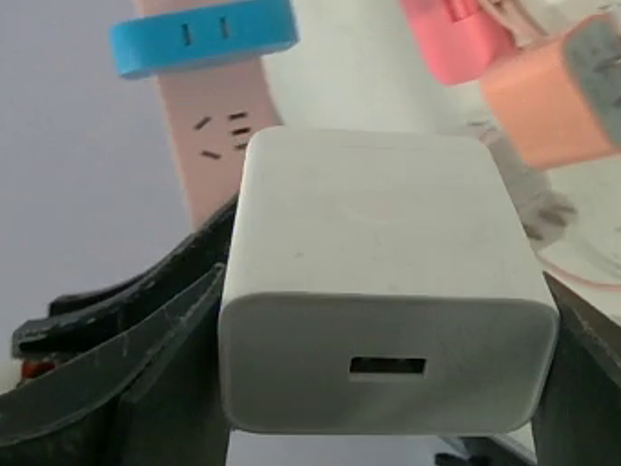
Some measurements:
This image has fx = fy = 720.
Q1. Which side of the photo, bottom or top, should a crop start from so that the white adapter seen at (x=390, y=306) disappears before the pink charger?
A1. bottom

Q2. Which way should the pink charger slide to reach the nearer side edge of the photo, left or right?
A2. right

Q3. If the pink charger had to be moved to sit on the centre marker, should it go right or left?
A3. left

